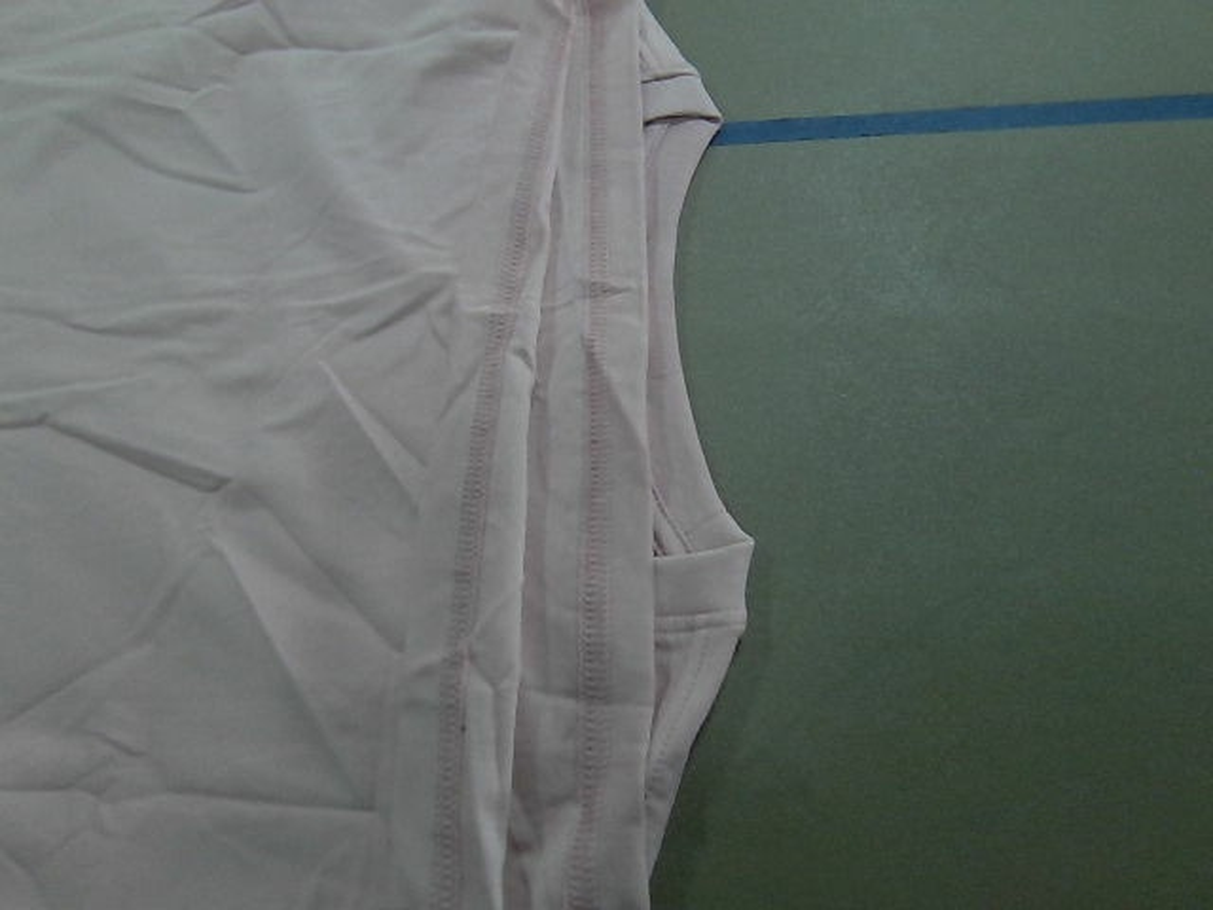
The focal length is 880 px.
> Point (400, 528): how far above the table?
0.0 cm
